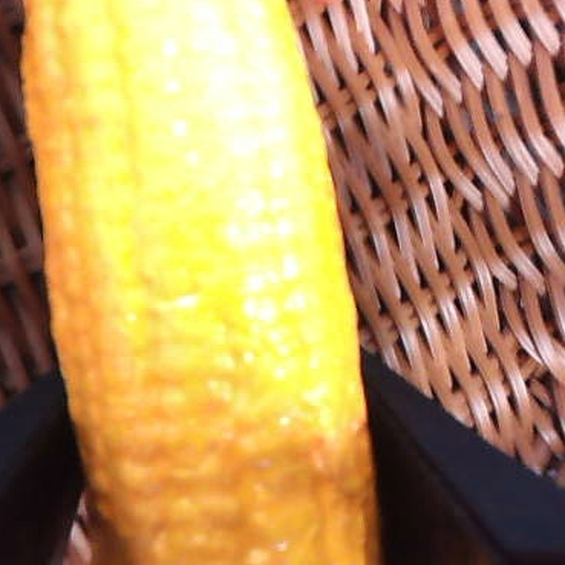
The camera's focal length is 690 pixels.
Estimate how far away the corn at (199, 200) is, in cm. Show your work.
Physical span ≈ 3.7 cm
Edge pixels: (44, 219), (333, 185)
Span in the image = √((333 − 44)² + (219 − 185)²) = 291 px
Depth = focal length × physical span / span in the image = 690 × 3.7 / 291 = 8.8 cm
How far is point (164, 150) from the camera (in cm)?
8.1
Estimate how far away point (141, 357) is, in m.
0.080
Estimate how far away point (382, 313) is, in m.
0.143
